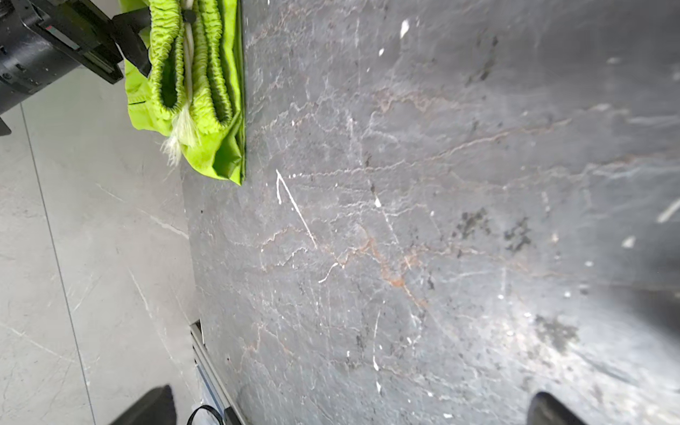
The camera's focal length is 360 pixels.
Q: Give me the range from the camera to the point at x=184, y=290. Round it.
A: 28 in
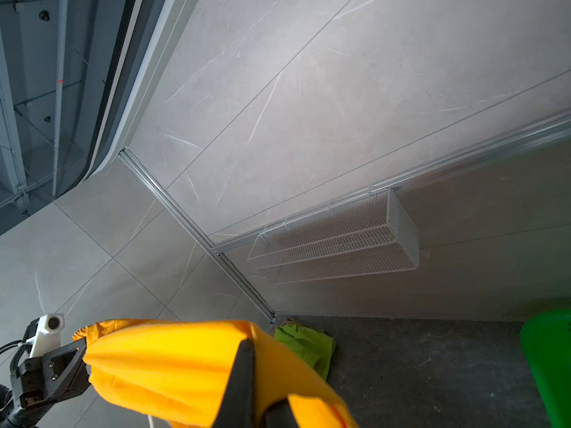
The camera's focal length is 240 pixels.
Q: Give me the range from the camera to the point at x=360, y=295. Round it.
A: 33 in
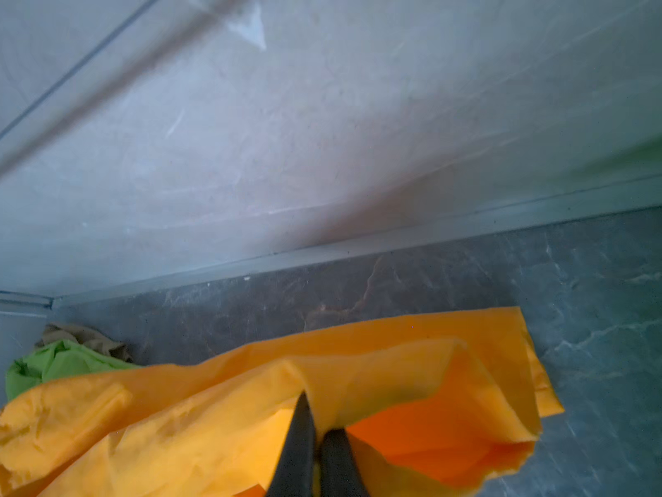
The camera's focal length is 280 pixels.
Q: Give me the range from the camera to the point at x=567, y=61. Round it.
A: 5 in
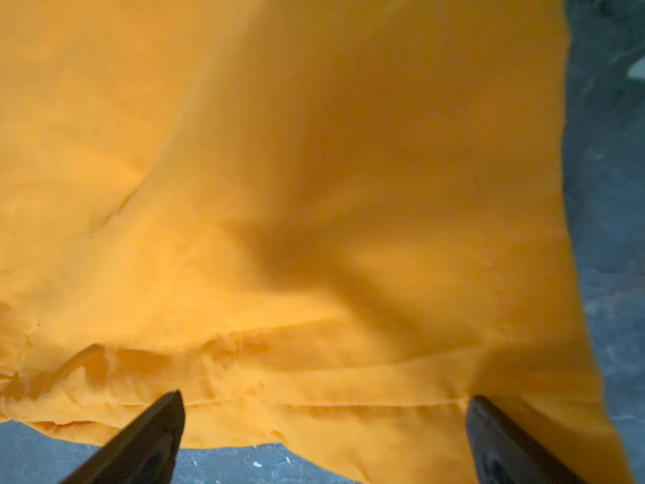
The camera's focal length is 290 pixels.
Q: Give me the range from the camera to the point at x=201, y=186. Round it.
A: 5 in
